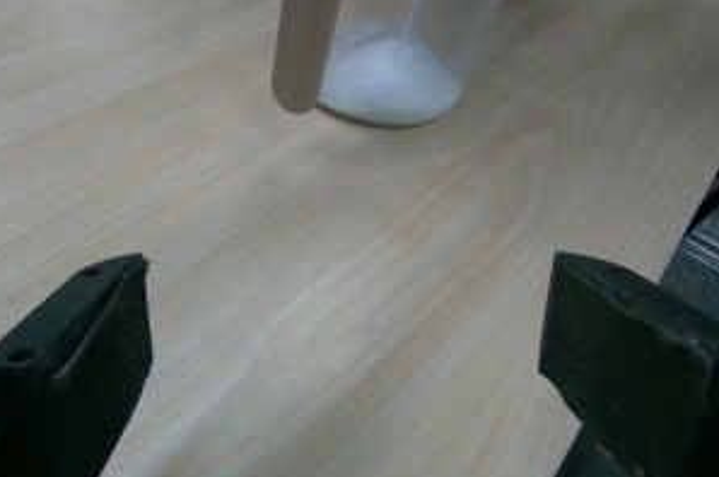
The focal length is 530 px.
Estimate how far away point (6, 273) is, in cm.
14.7
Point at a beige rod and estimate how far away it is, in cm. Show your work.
Location: (307, 27)
Edge pixels: (279, 25), (331, 36)
Apparent size = √((331 - 279)² + (36 - 25)²) = 53 px
Physical size ≈ 1.6 cm
Distance = focal length · physical size / apparent size = 530 · 1.6 / 53 = 16.0 cm
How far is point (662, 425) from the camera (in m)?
0.067
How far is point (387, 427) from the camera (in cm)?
13.4
